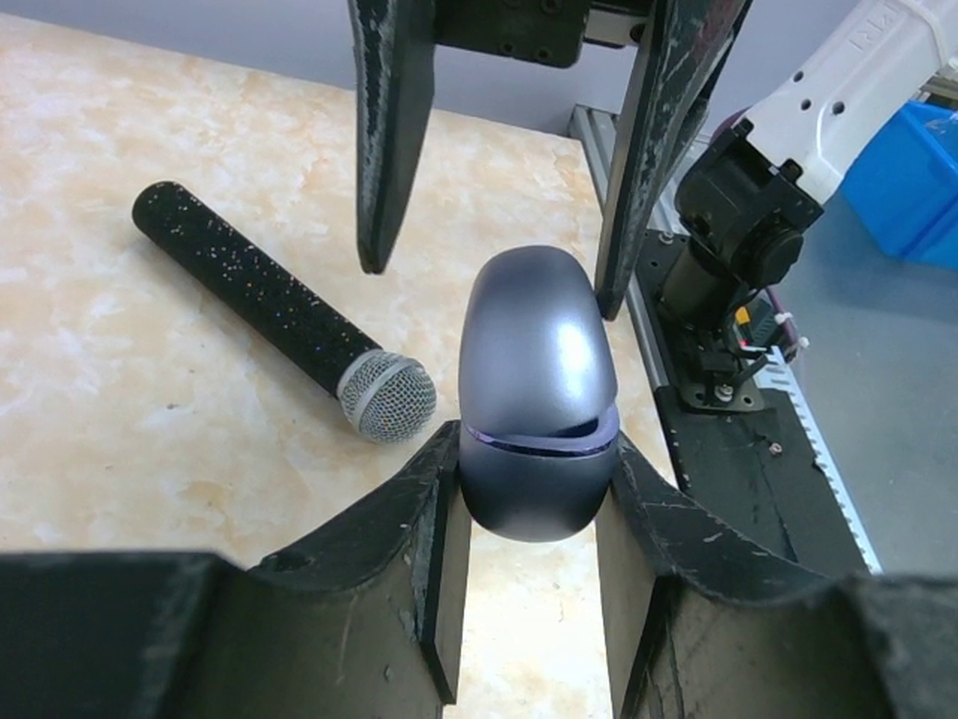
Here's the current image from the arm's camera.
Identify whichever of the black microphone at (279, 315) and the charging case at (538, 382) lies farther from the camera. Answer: black microphone
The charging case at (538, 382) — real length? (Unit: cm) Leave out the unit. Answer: 5.6
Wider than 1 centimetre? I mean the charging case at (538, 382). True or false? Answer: true
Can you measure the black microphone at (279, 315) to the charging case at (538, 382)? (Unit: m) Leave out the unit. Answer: 0.302
